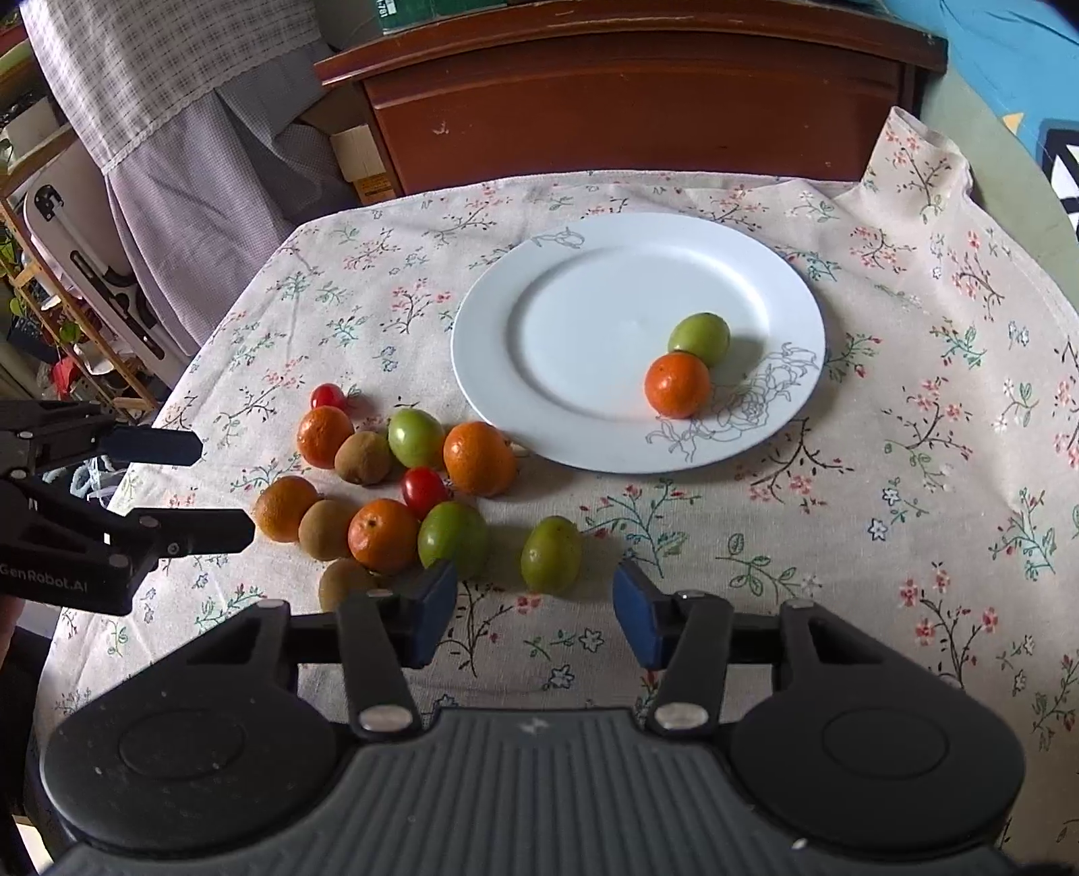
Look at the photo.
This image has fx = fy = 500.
width across the lone green fruit:
2.4 centimeters
deeper of the small orange and the white plate:
The white plate
